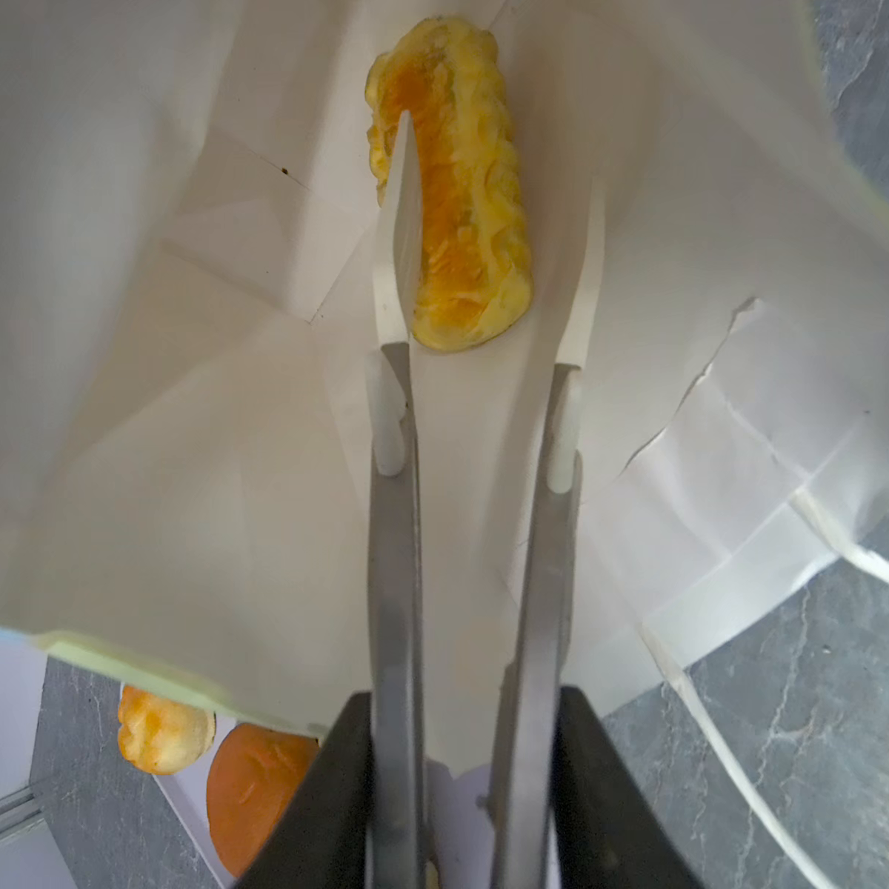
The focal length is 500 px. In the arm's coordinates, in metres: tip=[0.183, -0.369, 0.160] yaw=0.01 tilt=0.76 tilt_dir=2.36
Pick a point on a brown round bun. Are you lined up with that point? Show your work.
Brown round bun: at (261, 757)
Spot straight below the gripper: (638, 575)
Offset right in the image ≈ -0.215 m
Offset up in the image ≈ -0.121 m
Image right, in the arm's axes = (cos(yaw), sin(yaw)) = (cos(0.01), sin(0.01)) = (1.000, 0.010)
Image up, in the arm's axes = (-sin(yaw), cos(yaw)) = (-0.010, 1.000)
Move = offset right × image right + offset up × image up = -0.215 × (1.000, 0.010) + (-0.121) × (-0.010, 1.000) = (-0.214, -0.123) m
New position = tip + move = (0.183, -0.369) + (-0.214, -0.123) = (-0.031, -0.492) m
Distance to move = √((-0.214)² + (-0.123)²) = 0.247 m
Lined up (within 0.02 m)? 0.247 ≥ 0.02, so no
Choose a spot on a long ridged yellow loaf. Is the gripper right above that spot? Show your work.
Long ridged yellow loaf: at (439, 78)
Spot straight below the gripper: (638, 575)
Offset right in the image ≈ -0.043 m
Offset up in the image ≈ 0.171 m
Image right, in the arm's axes = (cos(yaw), sin(yaw)) = (cos(0.01), sin(0.01)) = (1.000, 0.010)
Image up, in the arm's axes = (-sin(yaw), cos(yaw)) = (-0.010, 1.000)
Move = offset right × image right + offset up × image up = -0.043 × (1.000, 0.010) + 0.171 × (-0.010, 1.000) = (-0.045, 0.171) m
New position = tip + move = (0.183, -0.369) + (-0.045, 0.171) = (0.138, -0.198) m
Distance to move = √((-0.045)² + 0.171²) = 0.177 m
Lined up (within 0.02 m)? 0.177 ≥ 0.02, so no
